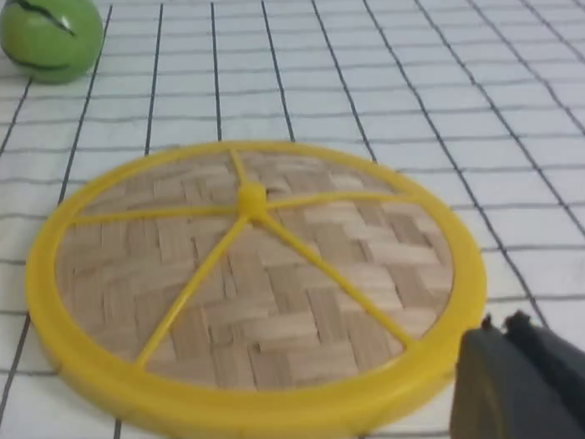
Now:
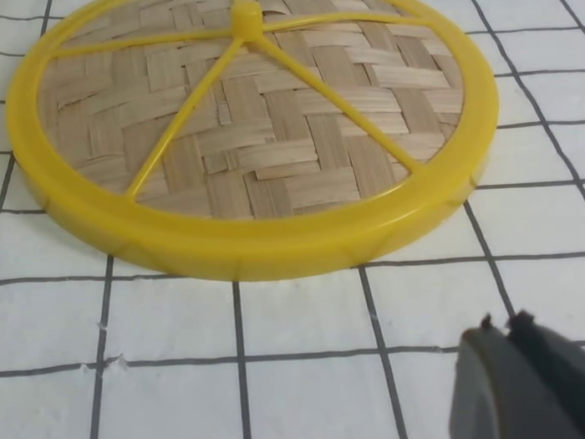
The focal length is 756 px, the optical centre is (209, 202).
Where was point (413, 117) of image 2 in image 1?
[406, 293]
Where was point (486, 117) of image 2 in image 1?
[475, 294]
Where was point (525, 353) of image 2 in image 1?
on the gripper
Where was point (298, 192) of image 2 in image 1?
[300, 365]
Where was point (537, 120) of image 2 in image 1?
[524, 295]
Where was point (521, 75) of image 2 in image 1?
[507, 250]
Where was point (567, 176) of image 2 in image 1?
hidden
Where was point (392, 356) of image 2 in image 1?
out of view
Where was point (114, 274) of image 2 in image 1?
out of view
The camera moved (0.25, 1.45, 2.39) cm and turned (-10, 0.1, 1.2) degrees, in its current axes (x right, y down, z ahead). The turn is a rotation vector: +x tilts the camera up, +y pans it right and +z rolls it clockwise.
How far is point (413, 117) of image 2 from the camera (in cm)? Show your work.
In image 1: (406, 293)
Lens distortion: small
Without the rotation = (406, 293) rotated by (10, -0.1, -1.2) degrees = (404, 156)
Disparity in y = 156 - 117 = 39 px
Pixels from centre = 156 - 202 = -46 px
Depth = (focal length * move down - pixels from centre * move ahead) / disparity = (756 * 1.45 - (-46) * 2.39) / 39 = (1096.2 - (-109.94)) / 39 = 1206.14 / 39 = 30.9 cm
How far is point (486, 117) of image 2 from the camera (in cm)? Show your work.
In image 1: (475, 294)
Lens distortion: small
Without the rotation = (475, 294) rotated by (10, -0.1, -1.2) degrees = (473, 156)
Disparity in y = 156 - 117 = 39 px
Pixels from centre = 156 - 202 = -46 px
Depth = (focal length * move down - pixels from centre * move ahead) / disparity = (756 * 1.45 - (-46) * 2.39) / 39 = (1096.2 - (-109.94)) / 39 = 1206.14 / 39 = 30.9 cm
